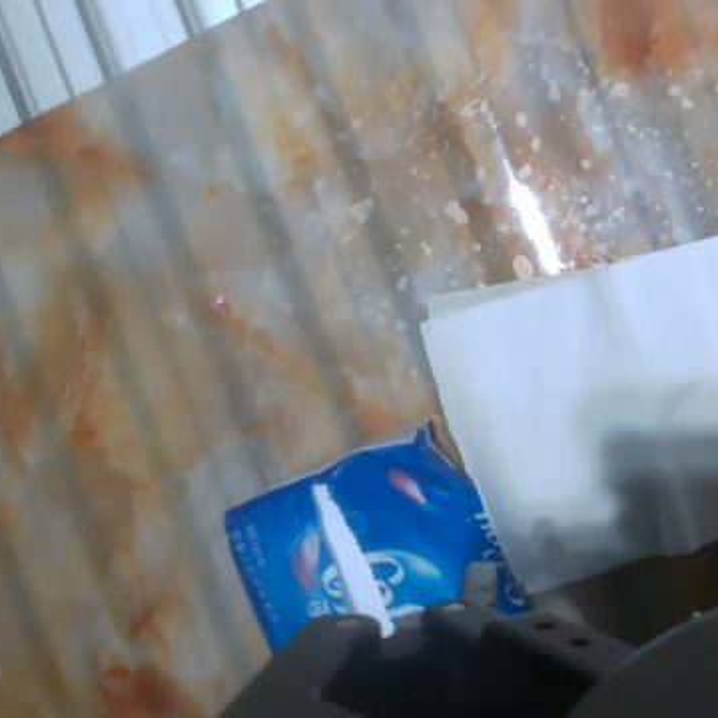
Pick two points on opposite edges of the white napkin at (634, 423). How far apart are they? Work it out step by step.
Actual size ≈ 13.2 cm
Opposite edges: (597, 267), (665, 552)
Size in pixels = √((665 - 597)² + (552 - 267)²) = 293 px
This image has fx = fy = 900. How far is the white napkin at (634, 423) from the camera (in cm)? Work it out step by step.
Distance = focal length × actual size / size in pixels = 900 × 13.2 / 293 = 40.5 cm
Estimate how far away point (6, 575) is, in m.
0.44
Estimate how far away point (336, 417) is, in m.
0.42
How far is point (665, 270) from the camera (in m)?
0.40
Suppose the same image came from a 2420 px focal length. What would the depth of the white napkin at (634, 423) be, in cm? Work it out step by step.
Distance = focal length × actual size / size in pixels = 2420 × 13.2 / 293 = 109.0 cm
